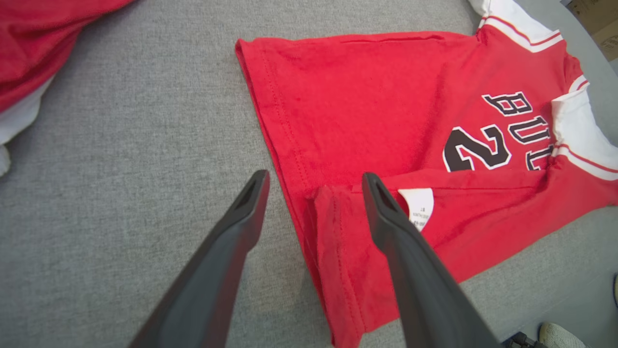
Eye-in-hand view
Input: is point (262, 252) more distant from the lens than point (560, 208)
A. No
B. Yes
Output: A. No
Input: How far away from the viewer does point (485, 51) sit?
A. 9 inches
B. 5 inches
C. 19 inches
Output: A. 9 inches
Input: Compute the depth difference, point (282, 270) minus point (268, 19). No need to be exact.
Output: -2 inches
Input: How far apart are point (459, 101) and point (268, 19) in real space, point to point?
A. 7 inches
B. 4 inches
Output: A. 7 inches
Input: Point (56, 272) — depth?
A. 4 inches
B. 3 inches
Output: A. 4 inches
